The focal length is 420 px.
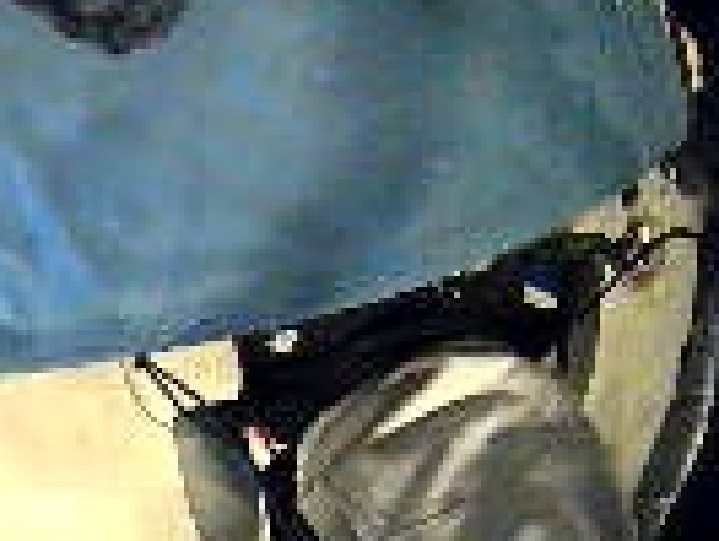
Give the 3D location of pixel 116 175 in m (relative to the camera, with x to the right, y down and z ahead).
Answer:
(-0.166, -0.070, 0.270)

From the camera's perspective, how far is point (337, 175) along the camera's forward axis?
12.36 inches

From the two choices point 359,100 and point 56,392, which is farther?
point 56,392

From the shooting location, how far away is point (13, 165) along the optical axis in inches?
9.54

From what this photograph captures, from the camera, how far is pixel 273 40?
288 millimetres

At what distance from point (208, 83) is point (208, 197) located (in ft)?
0.269

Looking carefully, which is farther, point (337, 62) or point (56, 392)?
point (56, 392)

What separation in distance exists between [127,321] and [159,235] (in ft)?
0.239

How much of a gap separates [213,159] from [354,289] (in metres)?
0.140

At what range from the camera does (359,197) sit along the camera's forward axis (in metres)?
0.322

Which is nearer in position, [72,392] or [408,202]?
[408,202]

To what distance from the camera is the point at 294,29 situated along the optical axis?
29.1 cm

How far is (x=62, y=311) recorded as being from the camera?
0.272m

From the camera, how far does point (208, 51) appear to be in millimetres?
276

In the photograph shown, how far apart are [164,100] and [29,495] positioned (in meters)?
1.585

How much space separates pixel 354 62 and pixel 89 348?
29.5 centimetres

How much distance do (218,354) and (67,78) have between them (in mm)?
1047

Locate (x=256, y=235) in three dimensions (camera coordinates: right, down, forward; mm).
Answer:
(-70, -25, 304)

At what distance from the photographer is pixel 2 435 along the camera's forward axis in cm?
106.1

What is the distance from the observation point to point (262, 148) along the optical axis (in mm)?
296

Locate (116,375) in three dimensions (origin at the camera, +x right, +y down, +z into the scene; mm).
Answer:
(-688, 341, 1142)
